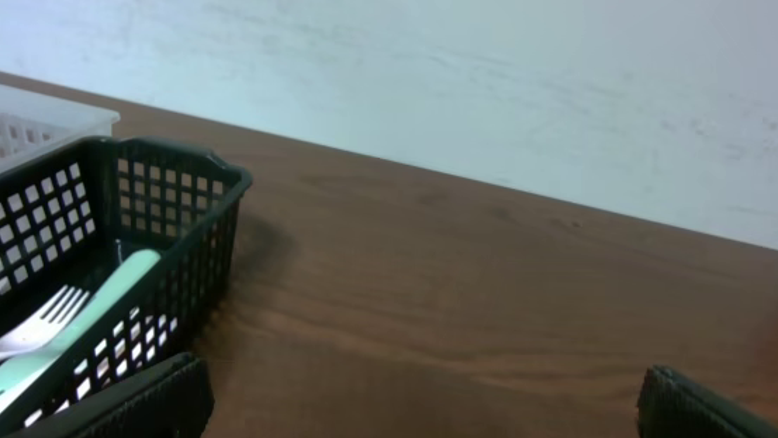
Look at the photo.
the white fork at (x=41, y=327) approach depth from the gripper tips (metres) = 0.15
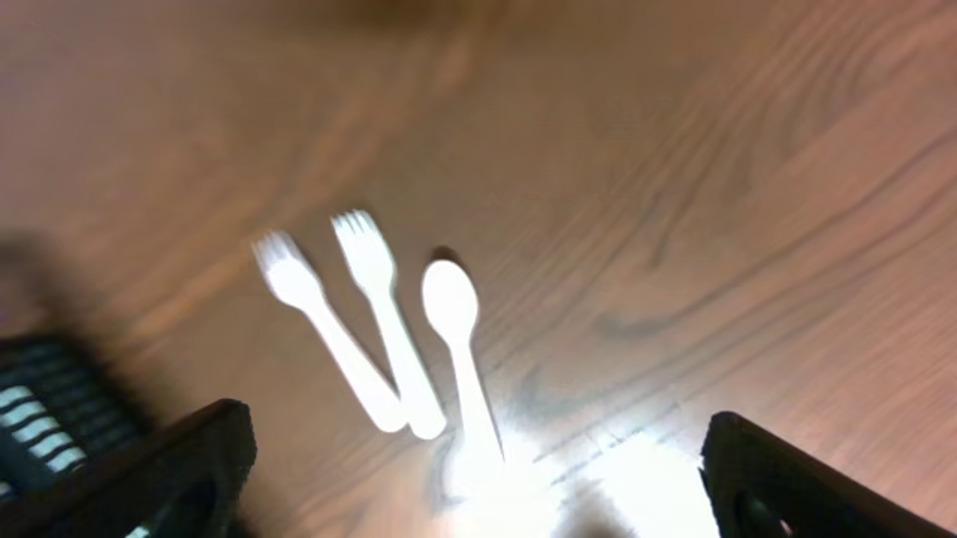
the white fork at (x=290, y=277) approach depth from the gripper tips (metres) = 0.23
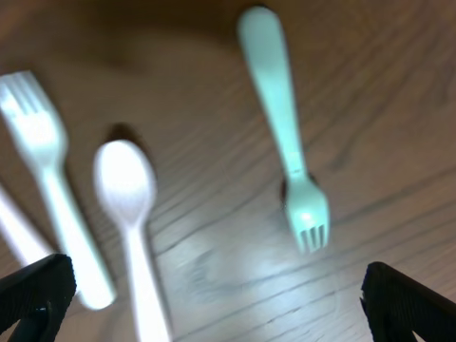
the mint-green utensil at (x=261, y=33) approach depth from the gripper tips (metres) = 0.12
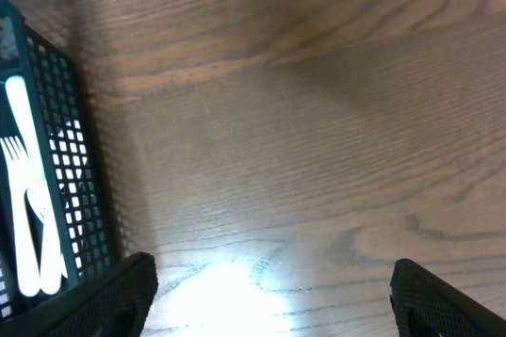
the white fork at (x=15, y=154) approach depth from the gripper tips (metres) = 0.20
